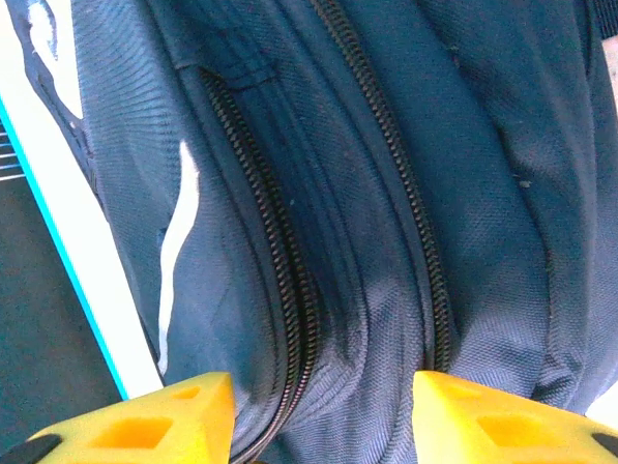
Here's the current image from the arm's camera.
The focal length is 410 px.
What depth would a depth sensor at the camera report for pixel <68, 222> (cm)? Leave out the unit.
58.7

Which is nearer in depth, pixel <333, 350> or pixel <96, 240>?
pixel <333, 350>

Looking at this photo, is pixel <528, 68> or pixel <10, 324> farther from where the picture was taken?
pixel <10, 324>

